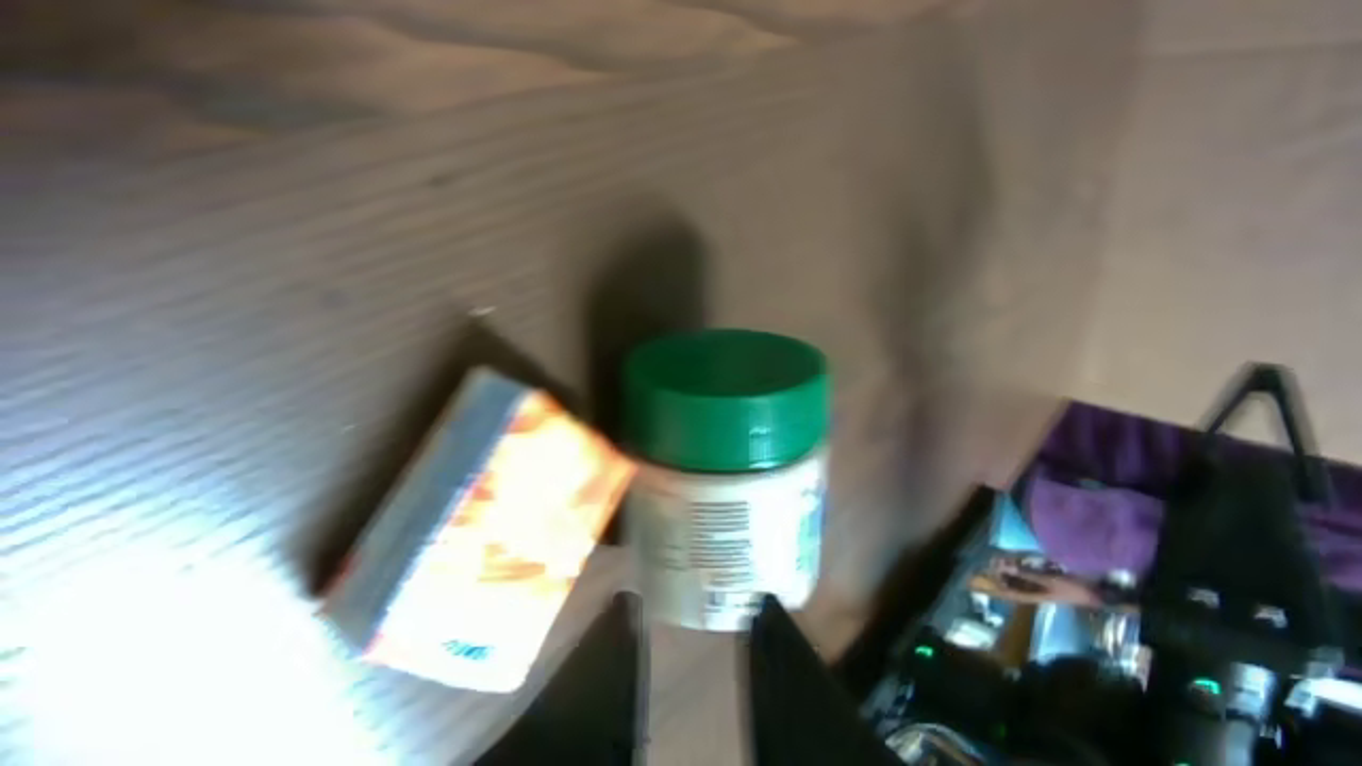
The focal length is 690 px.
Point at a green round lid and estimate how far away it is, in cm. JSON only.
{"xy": [726, 386], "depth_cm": 19.9}
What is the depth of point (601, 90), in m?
0.201
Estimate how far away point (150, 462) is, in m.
0.137
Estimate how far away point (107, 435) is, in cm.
13.1
